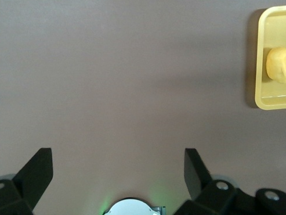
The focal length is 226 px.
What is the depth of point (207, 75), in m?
0.593
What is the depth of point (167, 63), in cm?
58.6
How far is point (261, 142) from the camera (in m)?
0.633
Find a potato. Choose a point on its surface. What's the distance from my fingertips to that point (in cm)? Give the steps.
Where the fingertips would meet: pixel (118, 163), depth ≈ 16.4 cm
Potato: pixel (280, 64), depth ≈ 54.5 cm
Ahead = object depth - fingertip depth = 54.5 - 16.4 = 38.1 cm
Right of the fingertips ≈ 37.0 cm
Down from the fingertips ≈ -9.5 cm
Distance = √(ahead² + right² + down²) = √(38.1² + 37.0² + (-9.5)²) = 54.0 cm
